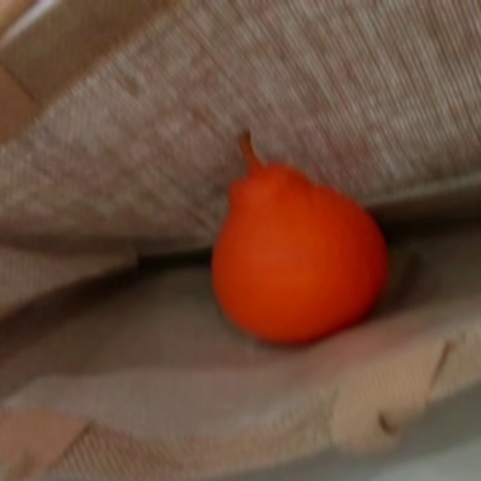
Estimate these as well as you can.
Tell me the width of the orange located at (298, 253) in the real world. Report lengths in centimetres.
The orange located at (298, 253): about 8 cm.

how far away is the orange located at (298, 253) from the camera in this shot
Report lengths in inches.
Roughly 13 in.

